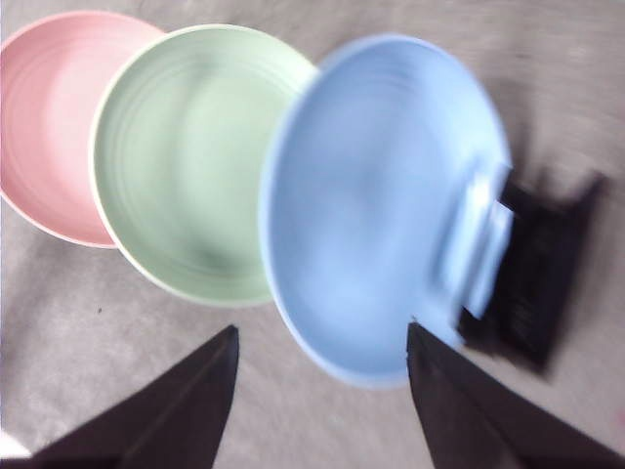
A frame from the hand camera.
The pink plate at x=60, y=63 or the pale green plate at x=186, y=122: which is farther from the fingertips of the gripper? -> pink plate
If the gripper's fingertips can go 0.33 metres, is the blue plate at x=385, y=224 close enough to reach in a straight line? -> Yes.
